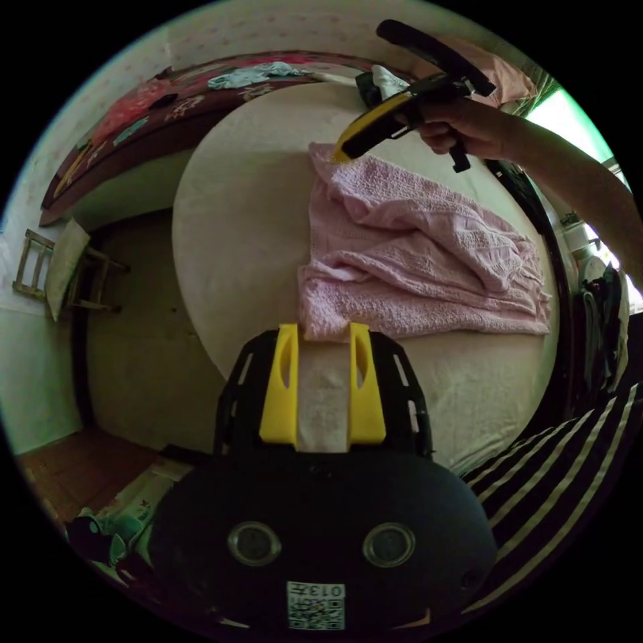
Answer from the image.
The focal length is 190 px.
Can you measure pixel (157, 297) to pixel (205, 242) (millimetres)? about 976 millimetres
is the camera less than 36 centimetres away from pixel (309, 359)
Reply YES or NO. YES
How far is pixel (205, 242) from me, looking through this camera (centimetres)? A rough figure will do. about 16 centimetres
